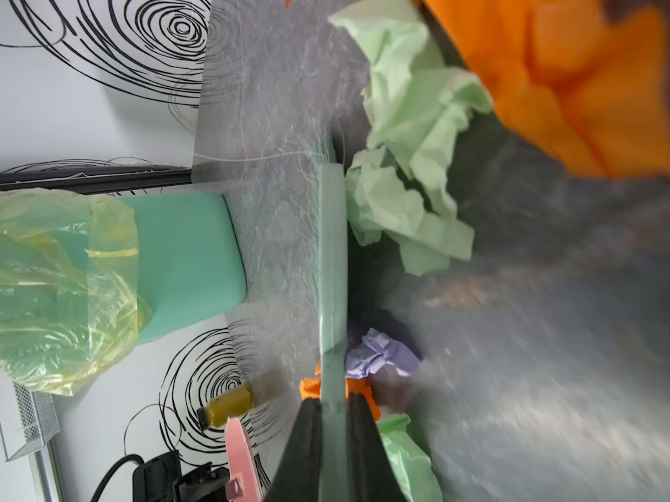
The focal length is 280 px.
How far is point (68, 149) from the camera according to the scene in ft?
1.916

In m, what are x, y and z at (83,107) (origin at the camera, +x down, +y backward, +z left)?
(-0.236, -0.486, 0.440)

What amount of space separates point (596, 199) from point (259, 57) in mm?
249

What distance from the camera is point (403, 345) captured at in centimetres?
14.9

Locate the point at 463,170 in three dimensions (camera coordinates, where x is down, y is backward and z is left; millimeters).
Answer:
(-28, -104, -48)

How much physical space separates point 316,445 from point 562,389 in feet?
0.268

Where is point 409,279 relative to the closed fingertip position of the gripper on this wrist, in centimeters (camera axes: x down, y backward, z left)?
(-3.7, -4.6, -3.9)

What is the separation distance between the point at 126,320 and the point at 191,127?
442 millimetres

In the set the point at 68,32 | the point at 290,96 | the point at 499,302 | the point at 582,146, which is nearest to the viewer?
the point at 582,146

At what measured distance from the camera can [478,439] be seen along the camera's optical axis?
0.125 meters

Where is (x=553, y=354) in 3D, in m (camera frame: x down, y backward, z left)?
(0.032, -0.092, -0.071)

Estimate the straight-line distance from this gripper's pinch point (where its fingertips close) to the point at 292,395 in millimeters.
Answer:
293

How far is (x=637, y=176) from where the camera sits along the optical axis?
0.068 m

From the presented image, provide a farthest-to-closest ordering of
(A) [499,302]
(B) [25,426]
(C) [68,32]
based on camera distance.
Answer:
1. (B) [25,426]
2. (C) [68,32]
3. (A) [499,302]

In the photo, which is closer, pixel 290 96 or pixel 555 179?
pixel 555 179

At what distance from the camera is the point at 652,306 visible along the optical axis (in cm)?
7.1

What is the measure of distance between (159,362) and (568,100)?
2.771 feet

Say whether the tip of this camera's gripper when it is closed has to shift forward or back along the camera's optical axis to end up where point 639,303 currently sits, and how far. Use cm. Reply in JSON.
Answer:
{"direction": "back", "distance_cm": 2.1}

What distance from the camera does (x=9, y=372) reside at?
29.0 cm

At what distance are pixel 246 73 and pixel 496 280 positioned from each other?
10.78 inches

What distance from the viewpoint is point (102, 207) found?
13.65 inches

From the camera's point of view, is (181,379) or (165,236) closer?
(165,236)

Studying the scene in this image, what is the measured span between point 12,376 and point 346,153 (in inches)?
16.16

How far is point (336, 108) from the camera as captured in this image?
0.527 feet

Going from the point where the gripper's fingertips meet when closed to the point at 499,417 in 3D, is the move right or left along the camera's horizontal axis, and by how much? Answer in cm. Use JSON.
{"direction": "right", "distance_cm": 6.8}

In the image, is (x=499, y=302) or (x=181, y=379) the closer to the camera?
(x=499, y=302)

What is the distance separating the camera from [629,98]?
61 millimetres
